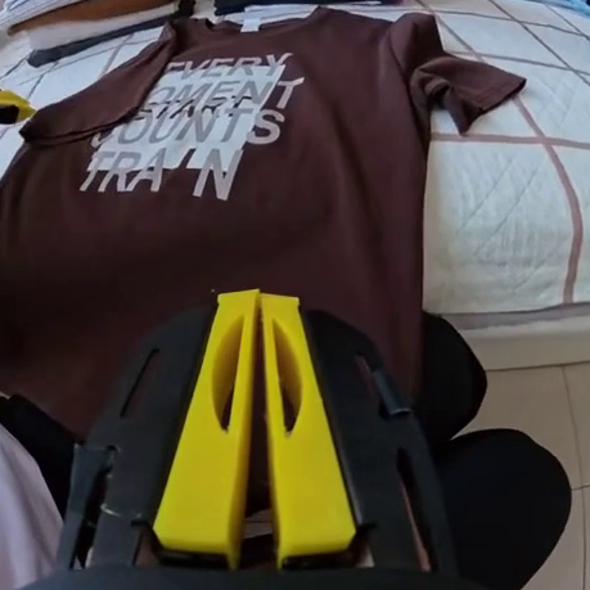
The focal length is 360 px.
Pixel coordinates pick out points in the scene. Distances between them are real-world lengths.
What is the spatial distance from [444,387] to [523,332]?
14.1 centimetres

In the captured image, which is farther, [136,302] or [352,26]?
[352,26]

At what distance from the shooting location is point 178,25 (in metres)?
0.478

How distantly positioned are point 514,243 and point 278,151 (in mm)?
225

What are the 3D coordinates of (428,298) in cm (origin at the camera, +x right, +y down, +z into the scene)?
(12.2, 0.1, 32.1)

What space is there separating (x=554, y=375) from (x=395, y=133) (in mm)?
794

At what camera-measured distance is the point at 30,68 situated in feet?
1.952

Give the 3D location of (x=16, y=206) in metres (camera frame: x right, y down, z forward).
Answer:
(-0.312, -0.112, 0.332)

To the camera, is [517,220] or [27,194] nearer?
[517,220]

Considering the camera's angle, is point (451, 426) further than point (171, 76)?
No

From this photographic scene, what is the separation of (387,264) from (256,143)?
0.165 metres

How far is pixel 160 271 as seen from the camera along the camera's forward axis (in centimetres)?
28.9

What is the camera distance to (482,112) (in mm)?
339

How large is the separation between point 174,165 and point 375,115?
19.9 cm

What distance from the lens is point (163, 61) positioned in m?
0.438

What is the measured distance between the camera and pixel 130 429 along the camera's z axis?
0.228 feet

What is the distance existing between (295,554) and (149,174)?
34.1 cm

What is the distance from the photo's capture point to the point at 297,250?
28.3cm

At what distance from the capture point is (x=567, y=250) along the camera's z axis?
0.293 metres

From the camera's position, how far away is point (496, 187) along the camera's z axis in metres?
0.297

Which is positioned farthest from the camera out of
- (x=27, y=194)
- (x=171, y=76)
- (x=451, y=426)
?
(x=171, y=76)

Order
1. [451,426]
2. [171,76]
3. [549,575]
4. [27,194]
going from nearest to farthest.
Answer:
1. [451,426]
2. [27,194]
3. [171,76]
4. [549,575]

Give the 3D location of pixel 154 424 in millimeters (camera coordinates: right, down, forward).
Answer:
(-31, 28, 71)
